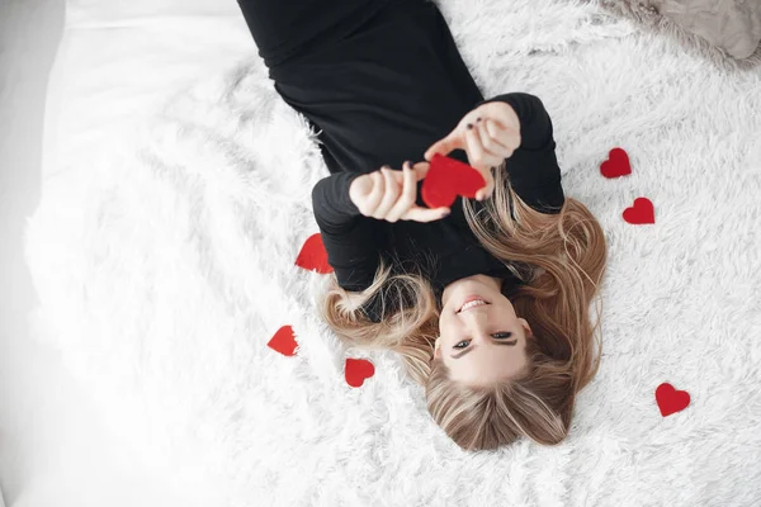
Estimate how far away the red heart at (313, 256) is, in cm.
136.4
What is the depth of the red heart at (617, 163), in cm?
137.6
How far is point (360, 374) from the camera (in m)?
1.321
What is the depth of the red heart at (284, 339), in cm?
131.7
